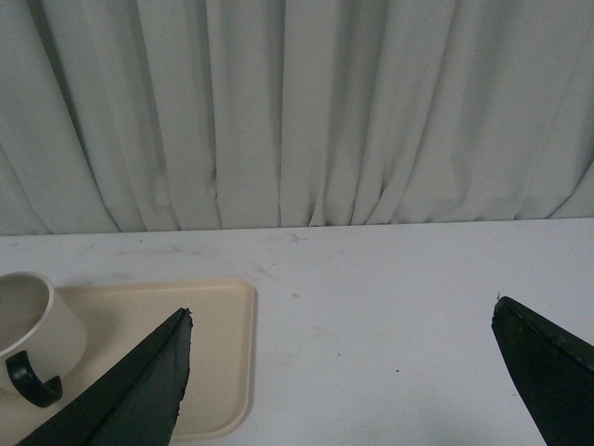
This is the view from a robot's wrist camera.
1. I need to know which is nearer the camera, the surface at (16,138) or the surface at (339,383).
The surface at (339,383).
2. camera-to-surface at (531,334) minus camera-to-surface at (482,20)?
-383 mm.
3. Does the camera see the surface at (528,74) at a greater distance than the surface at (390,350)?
Yes.
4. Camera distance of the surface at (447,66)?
491 mm.
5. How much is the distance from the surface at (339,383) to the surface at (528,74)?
473 mm.
